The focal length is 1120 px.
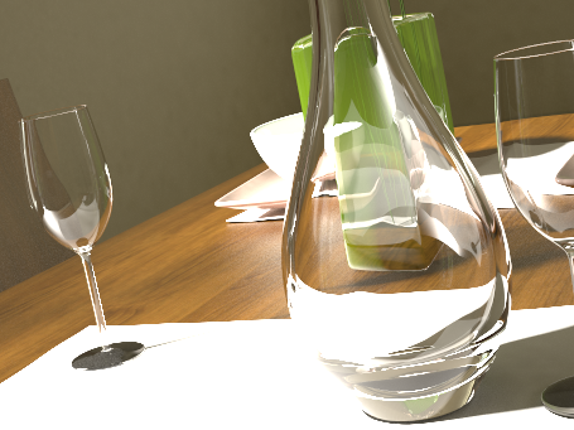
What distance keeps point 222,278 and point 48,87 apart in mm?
3682

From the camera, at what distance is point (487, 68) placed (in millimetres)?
6691

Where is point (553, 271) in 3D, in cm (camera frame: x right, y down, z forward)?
(25, 5, 105)

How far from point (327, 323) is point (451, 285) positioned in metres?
0.08

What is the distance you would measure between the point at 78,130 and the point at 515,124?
425 millimetres

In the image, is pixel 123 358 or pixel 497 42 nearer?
pixel 123 358

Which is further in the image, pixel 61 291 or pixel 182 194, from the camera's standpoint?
pixel 182 194

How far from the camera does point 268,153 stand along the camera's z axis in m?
1.49

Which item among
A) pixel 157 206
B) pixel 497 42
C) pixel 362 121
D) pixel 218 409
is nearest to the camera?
pixel 362 121

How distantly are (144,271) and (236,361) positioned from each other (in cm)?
42

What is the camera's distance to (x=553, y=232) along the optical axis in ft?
2.32

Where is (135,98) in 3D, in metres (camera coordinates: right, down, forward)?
(-0.72, -0.55, 5.30)

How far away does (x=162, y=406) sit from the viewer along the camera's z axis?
2.89 feet

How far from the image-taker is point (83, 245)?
39.2 inches

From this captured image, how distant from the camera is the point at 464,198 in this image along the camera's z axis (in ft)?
2.37

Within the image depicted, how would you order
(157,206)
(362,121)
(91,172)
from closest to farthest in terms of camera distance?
(362,121) < (91,172) < (157,206)

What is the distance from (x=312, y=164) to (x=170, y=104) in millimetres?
4883

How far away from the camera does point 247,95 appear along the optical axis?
6218 millimetres

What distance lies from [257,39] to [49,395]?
18.1 ft

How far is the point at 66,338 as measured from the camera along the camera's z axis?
3.70 ft

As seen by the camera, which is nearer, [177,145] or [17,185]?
[17,185]

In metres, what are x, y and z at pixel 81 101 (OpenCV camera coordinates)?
(-0.92, -0.51, 4.94)

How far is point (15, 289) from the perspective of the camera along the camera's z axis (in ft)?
4.54
